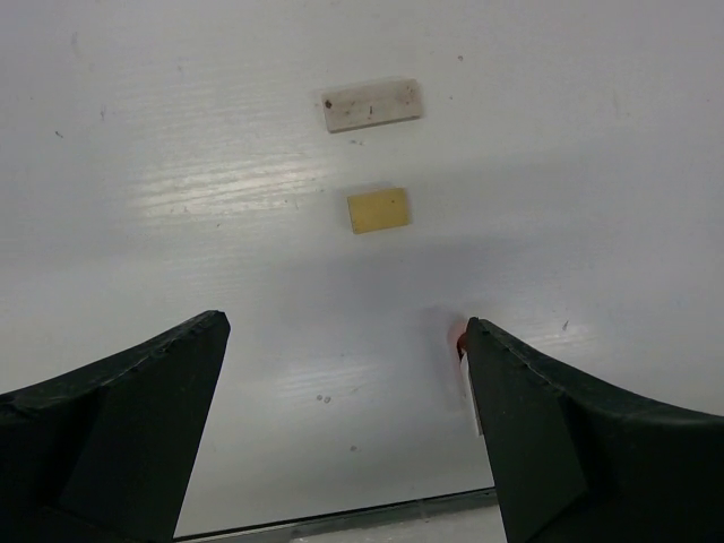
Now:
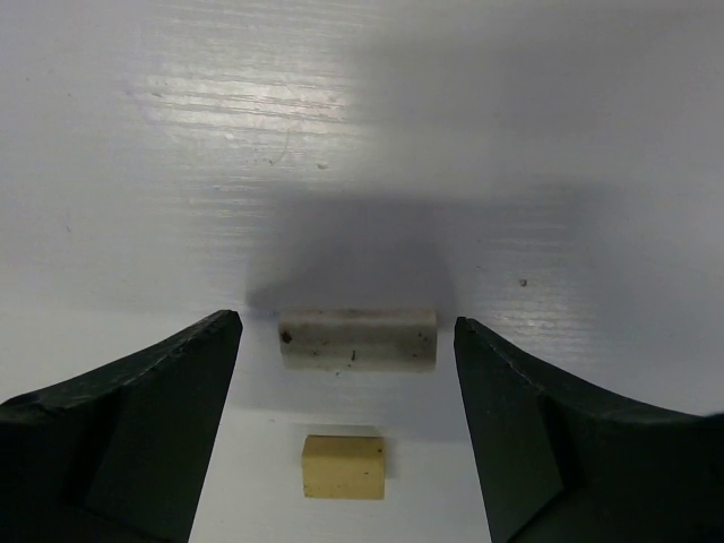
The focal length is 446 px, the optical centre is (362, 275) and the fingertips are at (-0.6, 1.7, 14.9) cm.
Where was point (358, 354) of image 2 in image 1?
[373, 109]
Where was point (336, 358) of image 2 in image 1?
[360, 114]
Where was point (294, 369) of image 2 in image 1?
[334, 132]
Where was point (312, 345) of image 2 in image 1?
[345, 107]
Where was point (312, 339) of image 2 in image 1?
[345, 102]
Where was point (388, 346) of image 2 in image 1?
[390, 99]
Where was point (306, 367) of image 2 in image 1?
[342, 126]
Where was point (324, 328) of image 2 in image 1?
[350, 93]
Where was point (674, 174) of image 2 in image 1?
out of view
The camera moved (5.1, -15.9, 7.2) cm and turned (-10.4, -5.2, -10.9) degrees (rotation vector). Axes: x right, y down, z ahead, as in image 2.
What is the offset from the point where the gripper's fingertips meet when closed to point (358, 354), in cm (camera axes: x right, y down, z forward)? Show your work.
Same point in image 1: (373, 109)
Lens distortion: small
With the camera's turn undone = (373, 109) rotated by (10.4, 5.2, 10.9) degrees = (459, 17)
Parallax in y = 17 - 354 = -337 px
Pixels from centre = 17 - 275 = -258 px
Depth = (focal length * move down - pixels from centre * move ahead) / parallax = (446 * (-15.9) - (-258) * 7.2) / (-337) = (-7091.4 - (-1857.6)) / (-337) = -5233.8 / (-337) = 15.5 cm
Right of the camera = (x - centre x) * depth / focal length = (358 - 362) * 15.5 / 446 = -0.1 cm
Down from the camera = (y - centre y) * depth / focal length = (354 - 275) * 15.5 / 446 = 2.7 cm
Offset = (right, down, depth) - fingertips = (-0.1, 2.7, 15.5) - (-0.6, 1.7, 14.9) = (0.5, 1.0, 0.6) cm
Would closing now pinch that exact spot? maybe
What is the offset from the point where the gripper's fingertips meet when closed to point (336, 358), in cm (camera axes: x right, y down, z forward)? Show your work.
Same point in image 1: (360, 114)
Lens distortion: small
With the camera's turn undone = (360, 114) rotated by (10.4, 5.2, 10.9) degrees = (444, 21)
Parallax in y = 21 - 358 = -337 px
Pixels from centre = 21 - 275 = -254 px
Depth = (focal length * move down - pixels from centre * move ahead) / parallax = (446 * (-15.9) - (-254) * 7.2) / (-337) = (-7091.4 - (-1828.8)) / (-337) = -5262.6 / (-337) = 15.6 cm
Right of the camera = (x - centre x) * depth / focal length = (336 - 362) * 15.6 / 446 = -0.9 cm
Down from the camera = (y - centre y) * depth / focal length = (358 - 275) * 15.6 / 446 = 2.9 cm
Offset = (right, down, depth) - fingertips = (-0.9, 2.9, 15.6) - (-0.6, 1.7, 14.9) = (-0.3, 1.2, 0.7) cm
Would closing now pinch that exact spot? maybe
